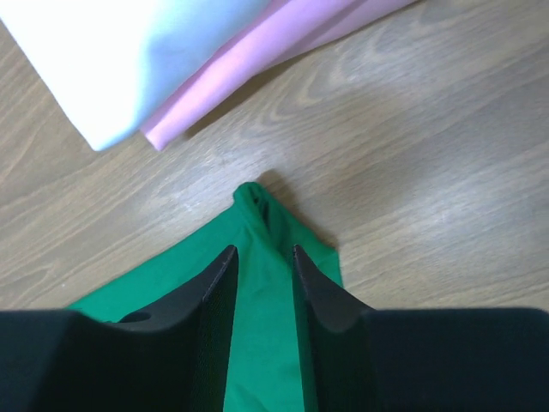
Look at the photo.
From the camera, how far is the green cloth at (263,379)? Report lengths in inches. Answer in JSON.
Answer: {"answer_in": 10.3}
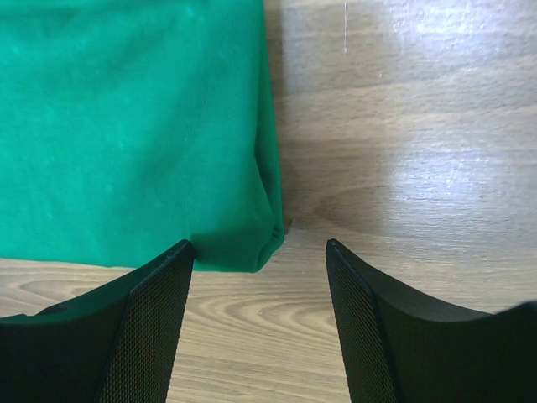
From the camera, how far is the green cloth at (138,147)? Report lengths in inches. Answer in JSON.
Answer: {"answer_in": 5.8}
